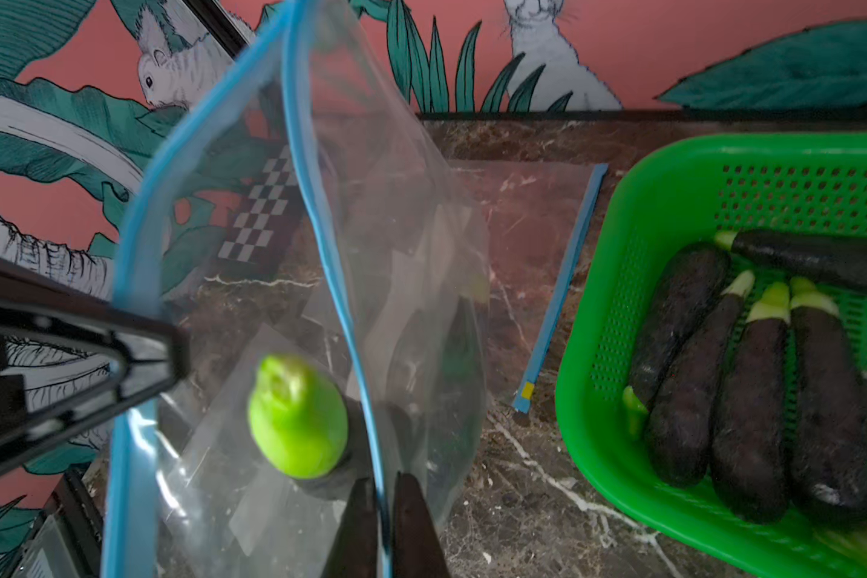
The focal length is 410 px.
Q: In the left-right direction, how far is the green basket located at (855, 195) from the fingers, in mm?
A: right: 327
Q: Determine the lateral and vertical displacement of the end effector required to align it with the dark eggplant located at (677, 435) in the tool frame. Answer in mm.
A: right: 208 and down: 142
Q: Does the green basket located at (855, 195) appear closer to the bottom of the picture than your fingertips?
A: no
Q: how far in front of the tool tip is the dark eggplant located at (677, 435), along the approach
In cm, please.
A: 14.4
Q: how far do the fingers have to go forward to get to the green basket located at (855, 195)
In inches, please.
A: 8.3
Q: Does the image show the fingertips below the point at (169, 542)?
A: no
